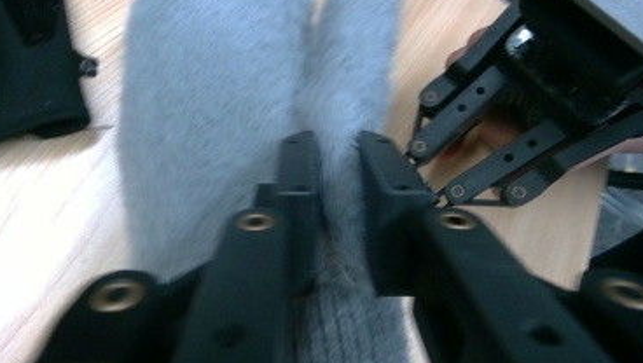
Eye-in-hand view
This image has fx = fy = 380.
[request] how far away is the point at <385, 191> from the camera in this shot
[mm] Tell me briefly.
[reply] The point at <385, 191> appears at a camera distance of 85 millimetres.
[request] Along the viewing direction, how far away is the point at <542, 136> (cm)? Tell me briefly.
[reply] The z-distance from the camera to the point at <542, 136> is 14.7 centimetres.
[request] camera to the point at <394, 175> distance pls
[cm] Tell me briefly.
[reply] The point at <394, 175> lies at roughly 9.0 centimetres from the camera.
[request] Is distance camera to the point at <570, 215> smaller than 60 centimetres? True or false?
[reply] true
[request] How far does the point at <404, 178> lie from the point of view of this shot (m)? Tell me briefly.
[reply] Seen from the camera, the point at <404, 178> lies at a depth of 0.089 metres.
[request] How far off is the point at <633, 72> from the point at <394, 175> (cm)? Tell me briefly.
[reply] distance from the point at <394, 175> to the point at <633, 72> is roughly 9.2 centimetres
